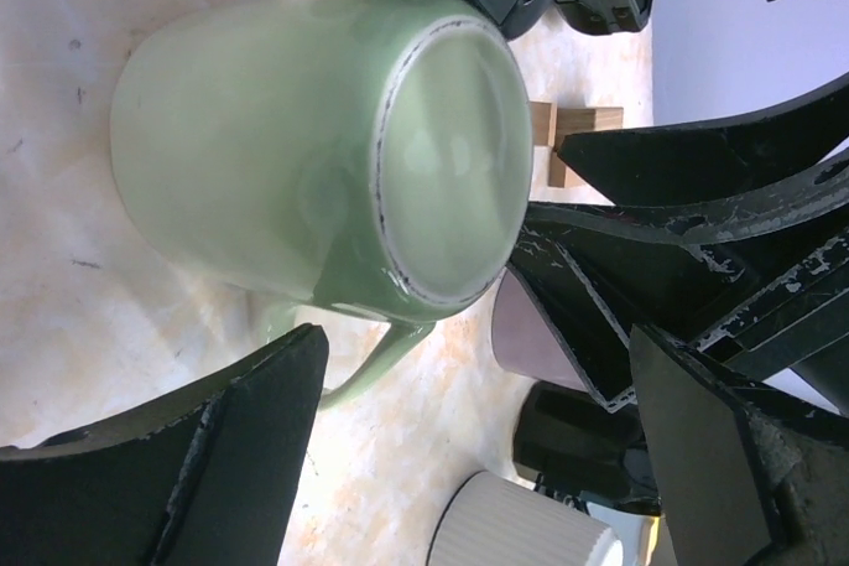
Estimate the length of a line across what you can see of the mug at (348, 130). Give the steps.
Actual span ≈ 9.7 cm
Edge pixels: (211, 274), (468, 7)
Span in the image = sqrt((468 - 211)^2 + (274 - 7)^2) = 371 px
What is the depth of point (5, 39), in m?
0.122
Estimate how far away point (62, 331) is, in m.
0.141
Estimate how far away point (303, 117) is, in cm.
11.2
